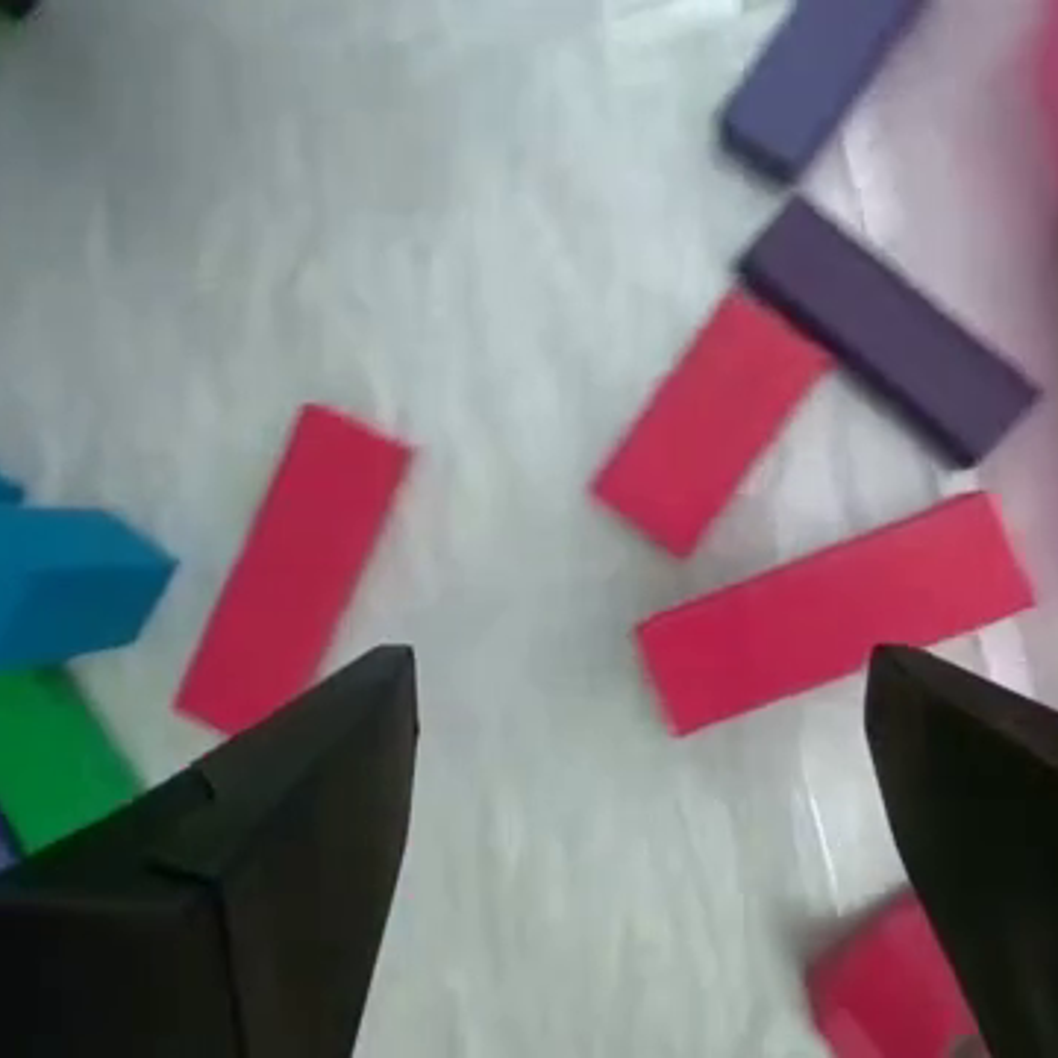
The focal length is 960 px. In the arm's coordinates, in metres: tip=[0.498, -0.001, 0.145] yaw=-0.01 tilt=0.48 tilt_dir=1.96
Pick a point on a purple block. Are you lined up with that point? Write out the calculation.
Purple block: at (886, 330)
Going straight down, the gripper lands at: (700, 647)
Error right in the image ≈ 0.044 m
Error up in the image ≈ 0.075 m
Image right, in the arm's axes = (cos(yaw), sin(yaw)) = (cos(-0.01), sin(-0.01)) = (1.000, -0.010)
Image up, in the arm's axes = (-sin(yaw), cos(yaw)) = (0.010, 1.000)
Move = error right · image right + error up · image up = 0.044 · (1.000, -0.010) + 0.075 · (0.010, 1.000) = (0.045, 0.075) m
Goal = tip + move = (0.498, -0.001) + (0.045, 0.075) = (0.543, 0.074) m
Length of the move = √(0.045² + 0.075²) = 0.087 m
Lined up (within 0.02 m)? 0.087 ≥ 0.02, so no
